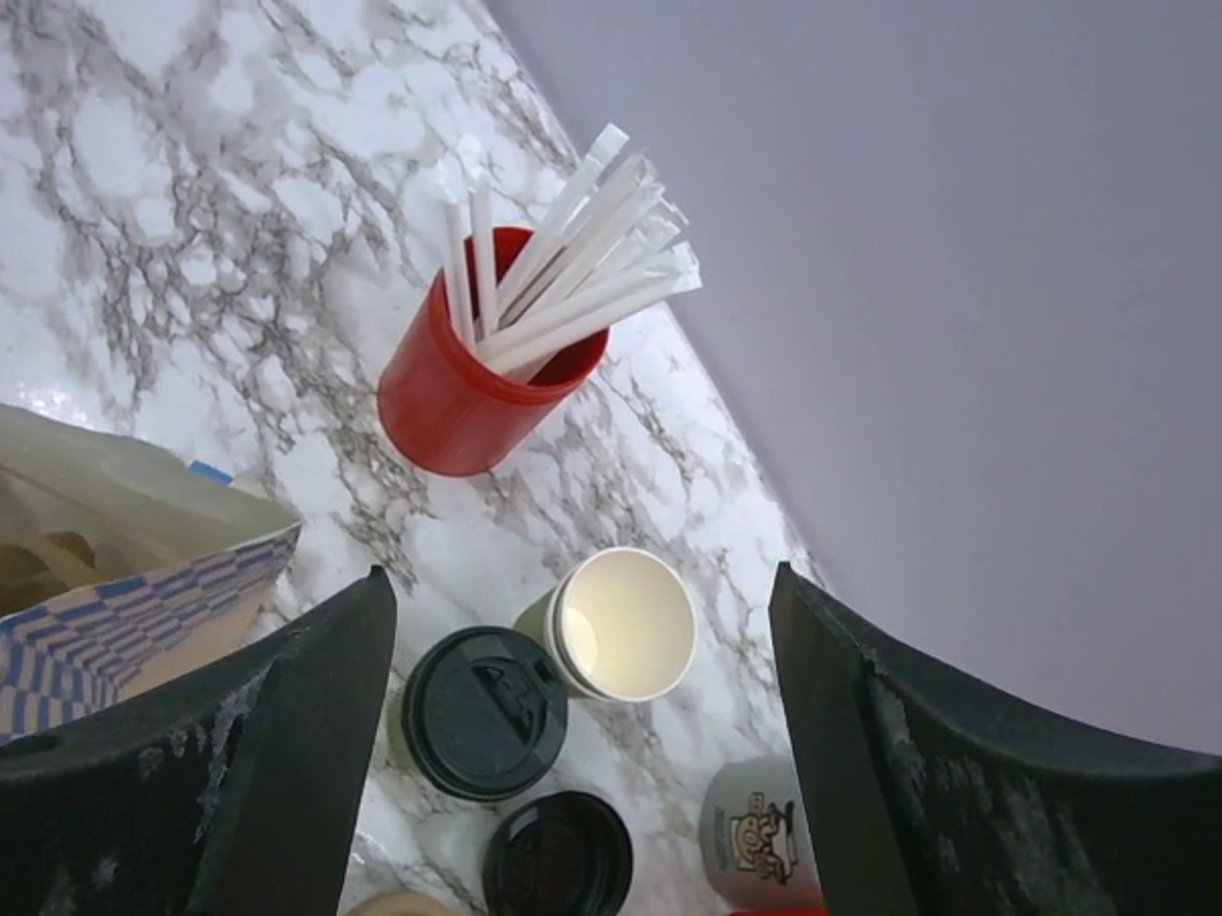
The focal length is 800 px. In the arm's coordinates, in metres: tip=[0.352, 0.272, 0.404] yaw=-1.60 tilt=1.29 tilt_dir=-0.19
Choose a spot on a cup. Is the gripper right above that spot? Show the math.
Cup: pixel (452, 414)
Where the gripper would land: (287, 741)
Offset right in the picture ≈ 0.057 m
Offset up in the picture ≈ 0.184 m
Picture right, in the arm's axes = (cos(yaw), sin(yaw)) = (cos(-1.60), sin(-1.60)) = (-0.029, -1.000)
Picture up, in the arm's axes = (-sin(yaw), cos(yaw)) = (1.000, -0.029)
Move = offset right × picture right + offset up × picture up = 0.057 × (-0.029, -1.000) + 0.184 × (1.000, -0.029) = (0.182, -0.062) m
Goal = tip + move = (0.352, 0.272) + (0.182, -0.062) = (0.534, 0.210) m
Length of the move = √(0.182² + (-0.062)²) = 0.192 m
Lined up (within 0.02 m)? 0.192 ≥ 0.02, so no
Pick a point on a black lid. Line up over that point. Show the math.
Black lid: pixel (483, 714)
Where the gripper would land: (287, 741)
Offset right in the picture ≈ 0.079 m
Offset up in the picture ≈ 0.008 m
Picture right, in the arm's axes = (cos(yaw), sin(yaw)) = (cos(-1.60), sin(-1.60)) = (-0.029, -1.000)
Picture up, in the arm's axes = (-sin(yaw), cos(yaw)) = (1.000, -0.029)
Move = offset right × picture right + offset up × picture up = 0.079 × (-0.029, -1.000) + 0.008 × (1.000, -0.029) = (0.006, -0.079) m
Goal = tip + move = (0.352, 0.272) + (0.006, -0.079) = (0.358, 0.193) m
Length of the move = √(0.006² + (-0.079)²) = 0.079 m
Lined up already (within 0.02 m)? 0.079 ≥ 0.02, so no
